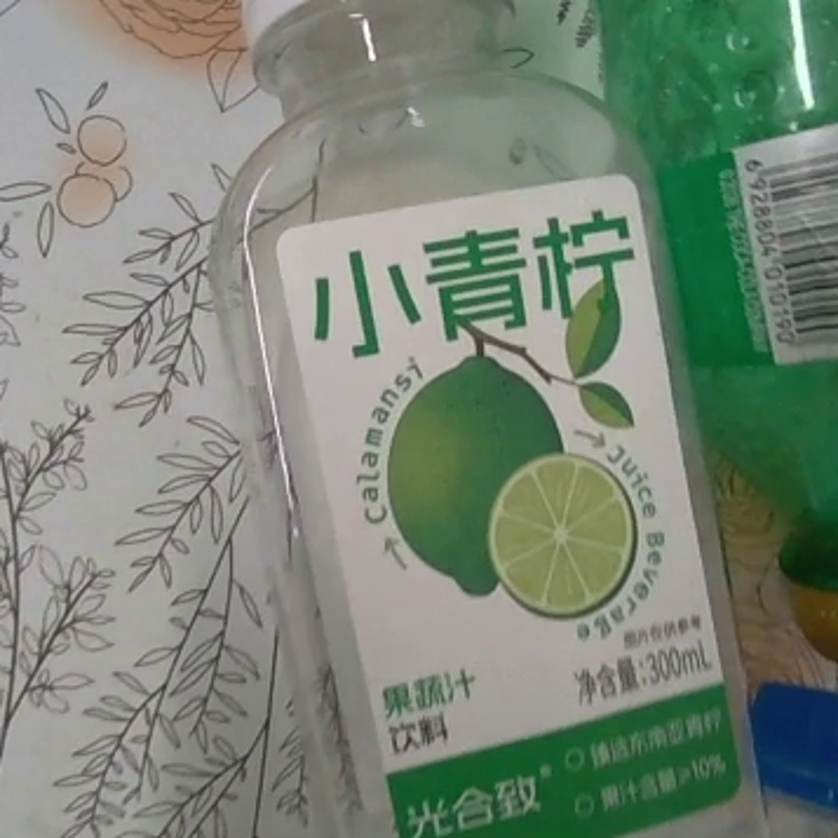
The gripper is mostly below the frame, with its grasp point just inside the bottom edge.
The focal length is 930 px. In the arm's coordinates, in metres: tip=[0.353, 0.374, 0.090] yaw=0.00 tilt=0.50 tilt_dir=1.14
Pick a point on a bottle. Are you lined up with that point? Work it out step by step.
Bottle: at (825, 90)
Where the gripper would land: (315, 733)
Error right in the image ~ 0.063 m
Error up in the image ~ 0.085 m
Image right, in the arm's axes = (cos(yaw), sin(yaw)) = (cos(0.00), sin(0.00)) = (1.000, 0.000)
Image up, in the arm's axes = (-sin(yaw), cos(yaw)) = (0.000, 1.000)
Move = error right * image right + error up * image up = 0.063 * (1.000, 0.000) + 0.085 * (0.000, 1.000) = (0.063, 0.085) m
New position = tip + move = (0.353, 0.374) + (0.063, 0.085) = (0.416, 0.459) m
Distance to move = sqrt(0.063**2 + 0.085**2) = 0.106 m
Lined up (within 0.02 m)? 0.106 >= 0.02, so no
